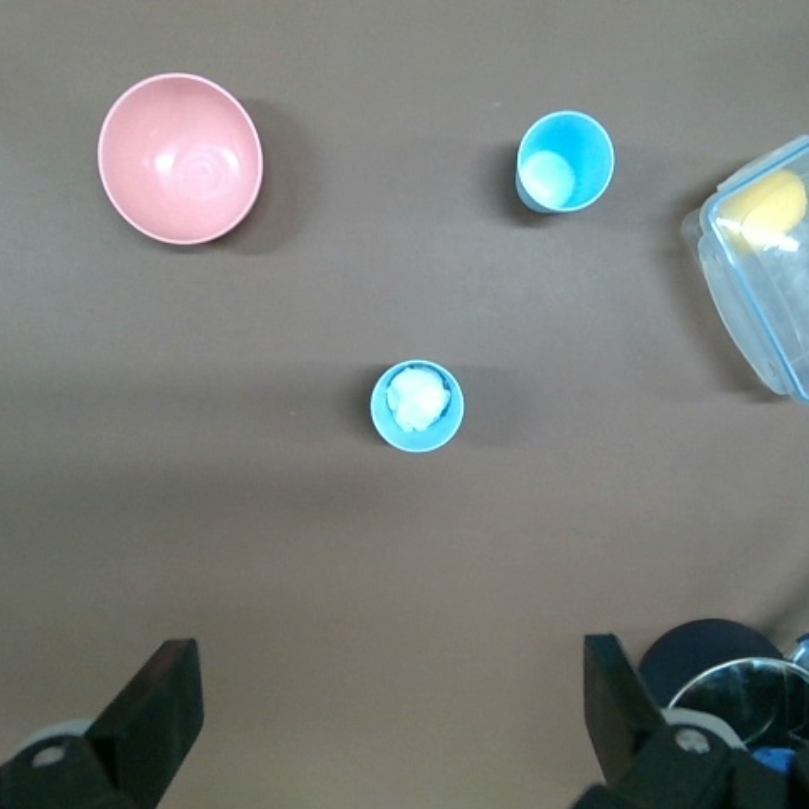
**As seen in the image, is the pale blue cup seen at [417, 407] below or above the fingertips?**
Above.

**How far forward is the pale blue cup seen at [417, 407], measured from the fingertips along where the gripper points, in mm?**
Roughly 439 mm.

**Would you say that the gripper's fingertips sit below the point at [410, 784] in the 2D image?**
No.

